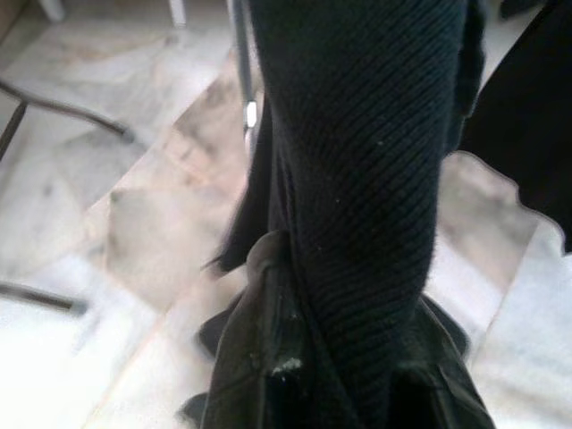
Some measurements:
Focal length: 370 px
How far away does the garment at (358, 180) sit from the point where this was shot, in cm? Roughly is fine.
6 centimeters
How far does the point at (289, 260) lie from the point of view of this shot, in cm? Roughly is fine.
7 centimeters
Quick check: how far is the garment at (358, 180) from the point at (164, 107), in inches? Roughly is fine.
42 inches
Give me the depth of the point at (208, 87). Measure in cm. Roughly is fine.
107 centimeters
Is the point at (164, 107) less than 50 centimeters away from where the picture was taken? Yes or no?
No
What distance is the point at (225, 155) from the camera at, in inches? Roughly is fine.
37 inches
